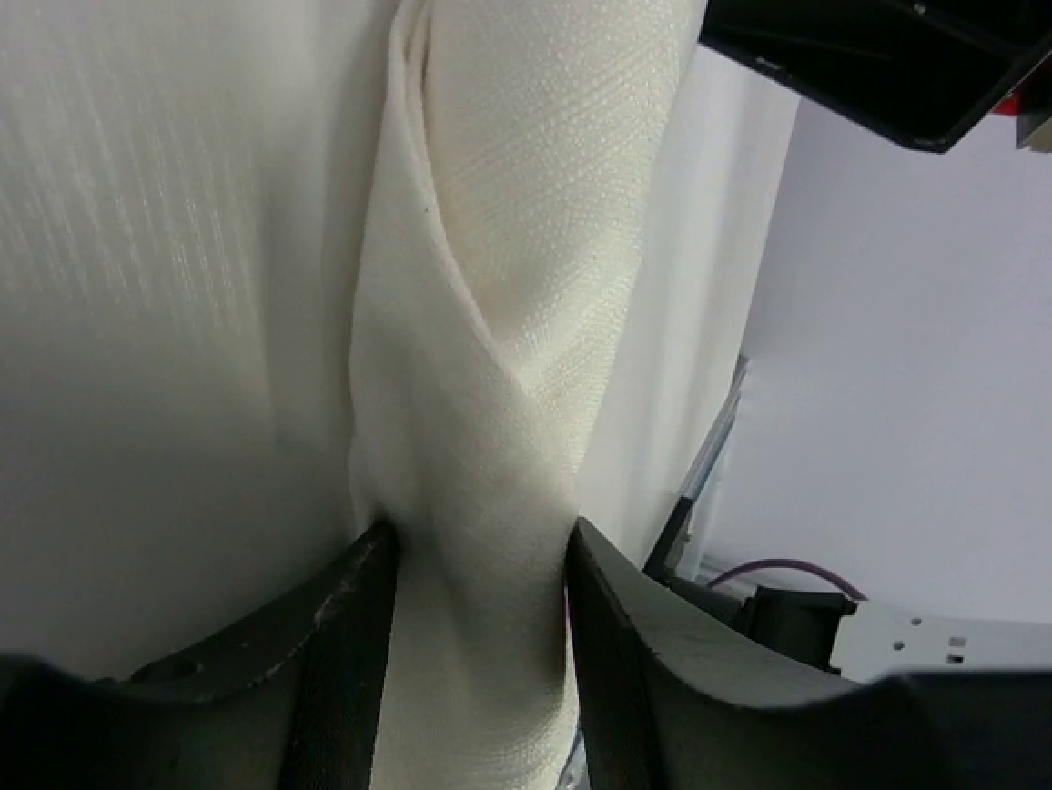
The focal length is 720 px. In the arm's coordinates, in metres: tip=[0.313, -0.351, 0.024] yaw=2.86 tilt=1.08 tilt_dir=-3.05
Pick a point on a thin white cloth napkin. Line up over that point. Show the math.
Thin white cloth napkin: at (528, 108)
Spot straight below the gripper: (404, 505)
Error right in the image ≈ 0.003 m
Error up in the image ≈ 0.081 m
Image right, in the arm's axes = (cos(yaw), sin(yaw)) = (cos(2.86), sin(2.86)) = (-0.961, 0.278)
Image up, in the arm's axes = (-sin(yaw), cos(yaw)) = (-0.278, -0.961)
Move = error right * image right + error up * image up = 0.003 * (-0.961, 0.278) + 0.081 * (-0.278, -0.961) = (-0.025, -0.077) m
Goal = tip + move = (0.313, -0.351) + (-0.025, -0.077) = (0.288, -0.428) m
Length of the move = sqrt((-0.025)^2 + (-0.077)^2) = 0.081 m
Lined up before moving (within 0.02 m)? 0.081 >= 0.02, so no
